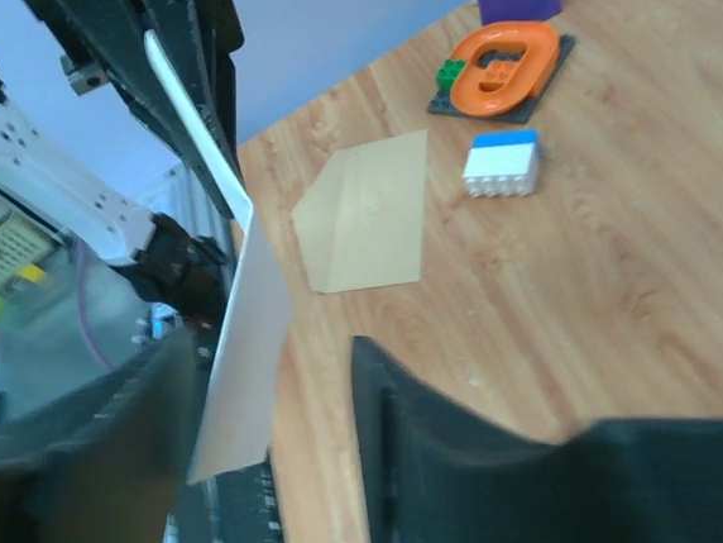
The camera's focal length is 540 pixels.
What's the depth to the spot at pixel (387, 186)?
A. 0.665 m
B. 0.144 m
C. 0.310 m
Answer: A
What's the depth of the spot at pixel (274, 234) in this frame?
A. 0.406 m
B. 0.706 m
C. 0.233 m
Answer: B
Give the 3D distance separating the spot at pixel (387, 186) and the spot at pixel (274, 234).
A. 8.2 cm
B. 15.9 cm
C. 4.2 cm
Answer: B
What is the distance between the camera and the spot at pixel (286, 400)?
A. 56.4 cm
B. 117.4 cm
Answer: A
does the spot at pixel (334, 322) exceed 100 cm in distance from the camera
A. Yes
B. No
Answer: B
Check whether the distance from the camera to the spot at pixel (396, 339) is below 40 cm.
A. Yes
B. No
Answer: B
